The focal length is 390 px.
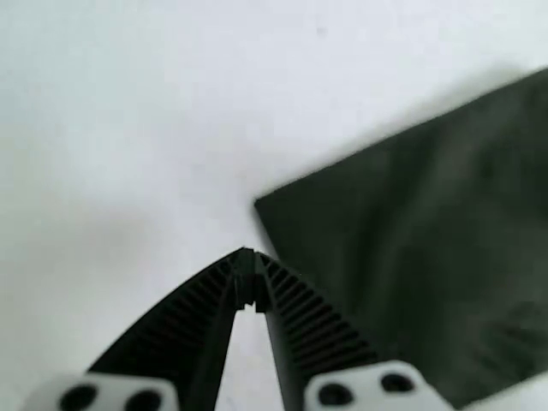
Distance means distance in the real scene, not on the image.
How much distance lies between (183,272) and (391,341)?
4.85 inches

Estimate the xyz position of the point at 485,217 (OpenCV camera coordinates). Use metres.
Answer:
(0.112, 0.006, 0.206)

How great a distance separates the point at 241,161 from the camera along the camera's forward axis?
223mm

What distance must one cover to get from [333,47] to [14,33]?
19.2 centimetres

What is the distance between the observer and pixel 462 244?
0.677 ft

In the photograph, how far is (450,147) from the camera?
207 millimetres

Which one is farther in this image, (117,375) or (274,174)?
(274,174)

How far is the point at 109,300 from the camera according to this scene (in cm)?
23.3

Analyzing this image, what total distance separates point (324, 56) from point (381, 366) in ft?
0.591

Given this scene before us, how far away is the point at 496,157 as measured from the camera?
205 millimetres

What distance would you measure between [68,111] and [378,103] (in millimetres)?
181

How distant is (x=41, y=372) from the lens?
23.8cm

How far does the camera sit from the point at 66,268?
0.768ft

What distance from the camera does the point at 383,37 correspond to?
21.4cm

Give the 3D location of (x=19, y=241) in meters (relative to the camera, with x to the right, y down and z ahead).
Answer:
(-0.155, 0.022, 0.236)

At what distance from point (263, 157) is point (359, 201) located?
59mm

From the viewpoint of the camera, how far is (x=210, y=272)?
118mm

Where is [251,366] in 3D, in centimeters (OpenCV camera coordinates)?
(-1.3, 9.5, 22.7)

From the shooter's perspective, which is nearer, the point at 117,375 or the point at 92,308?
the point at 117,375

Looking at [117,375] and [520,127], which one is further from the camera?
[520,127]
